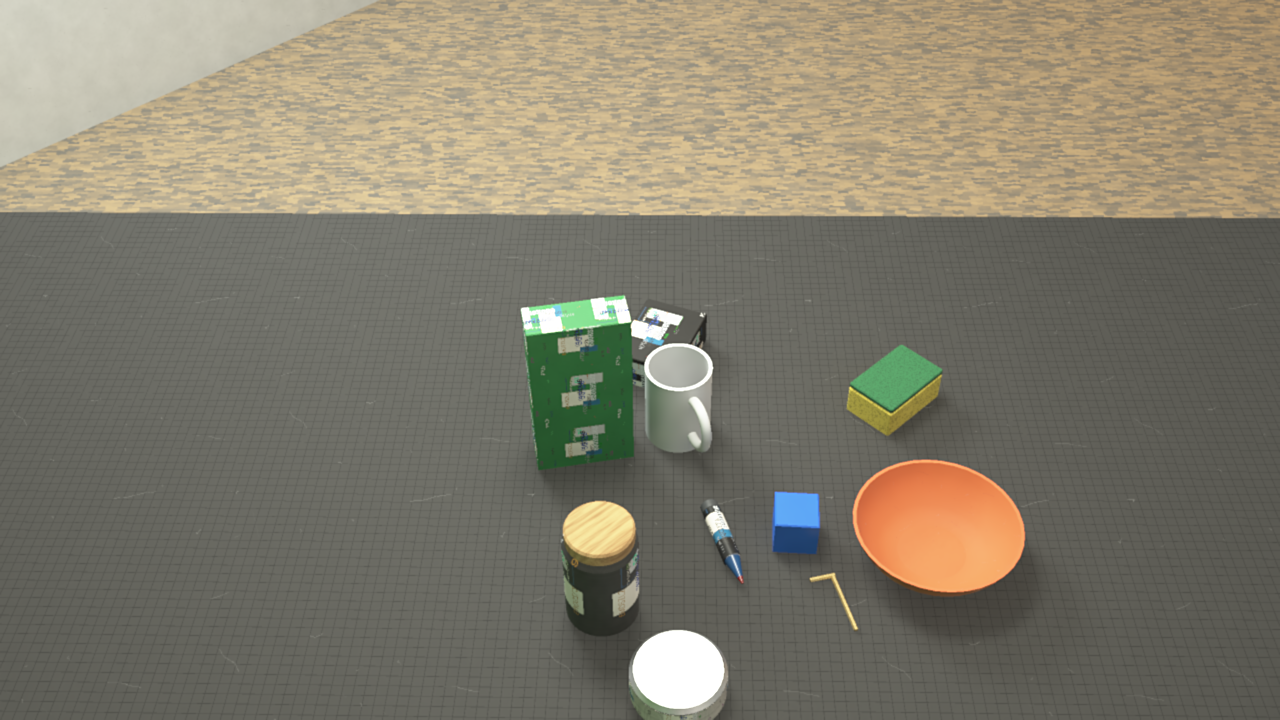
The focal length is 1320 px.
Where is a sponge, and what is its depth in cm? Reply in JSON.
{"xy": [894, 389], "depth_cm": 136.3}
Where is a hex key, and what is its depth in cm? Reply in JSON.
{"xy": [840, 595], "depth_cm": 122.0}
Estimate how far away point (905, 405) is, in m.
1.36
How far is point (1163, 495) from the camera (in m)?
1.31
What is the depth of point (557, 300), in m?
1.53
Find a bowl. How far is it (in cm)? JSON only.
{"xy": [938, 527], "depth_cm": 127.7}
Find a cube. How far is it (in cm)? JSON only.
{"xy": [796, 523], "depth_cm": 123.4}
